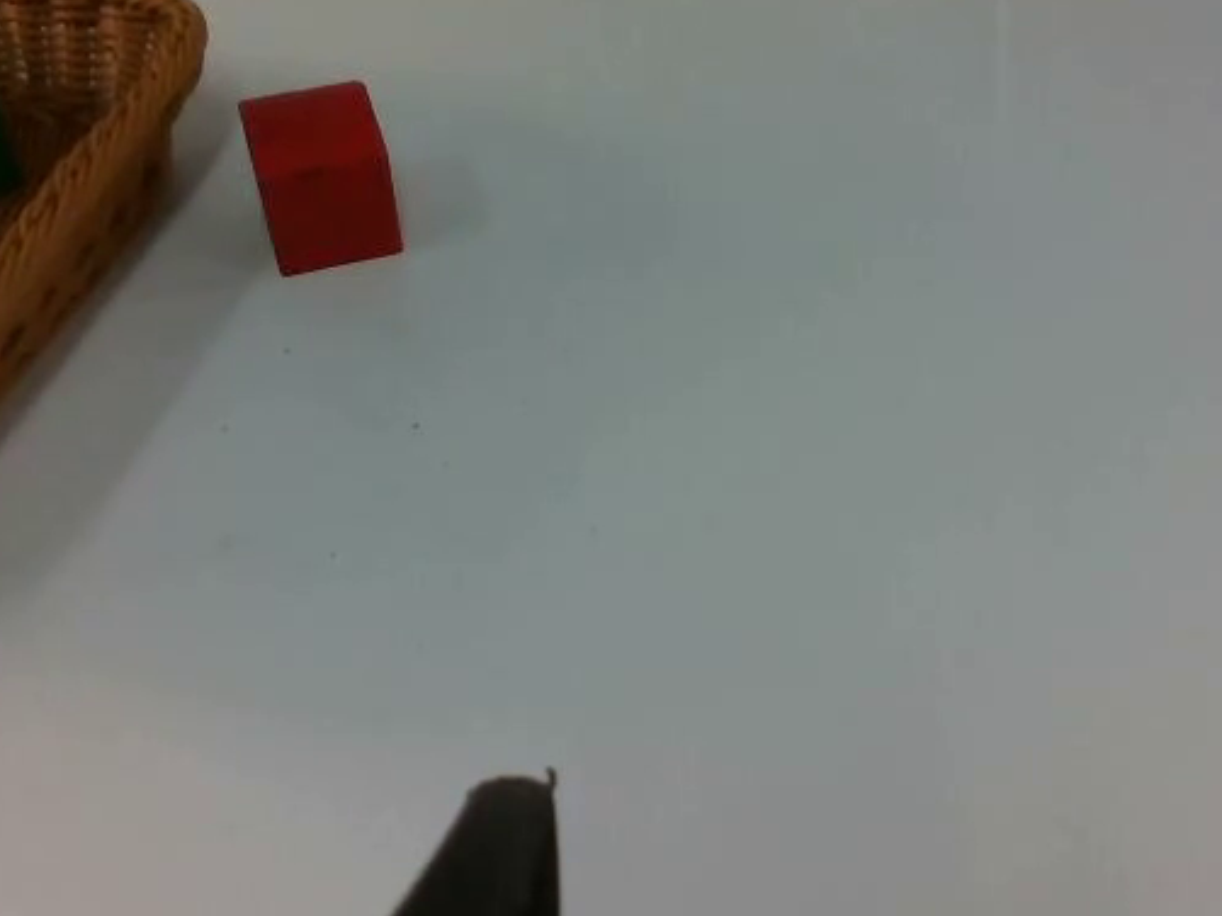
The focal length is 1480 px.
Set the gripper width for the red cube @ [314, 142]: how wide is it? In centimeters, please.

The red cube @ [314, 142]: about 4.7 cm.

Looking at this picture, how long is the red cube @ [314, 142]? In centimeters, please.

Looks like 6.6 cm.

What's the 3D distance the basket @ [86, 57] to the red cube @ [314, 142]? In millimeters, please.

I'd say 126 mm.

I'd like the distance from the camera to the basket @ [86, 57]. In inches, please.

23.8 in or so.

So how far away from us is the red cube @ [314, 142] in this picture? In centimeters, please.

Close to 55.1 cm.

